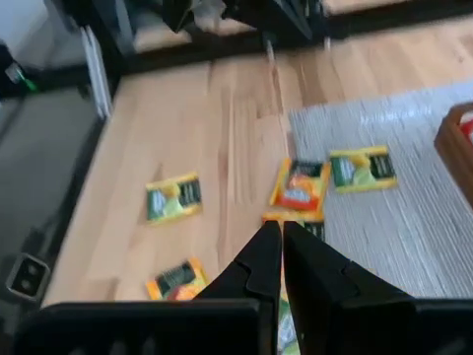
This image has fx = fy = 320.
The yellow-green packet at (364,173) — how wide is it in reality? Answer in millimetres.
Probably around 75 millimetres.
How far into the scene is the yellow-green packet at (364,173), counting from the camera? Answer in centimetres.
Depth: 40.5 centimetres.
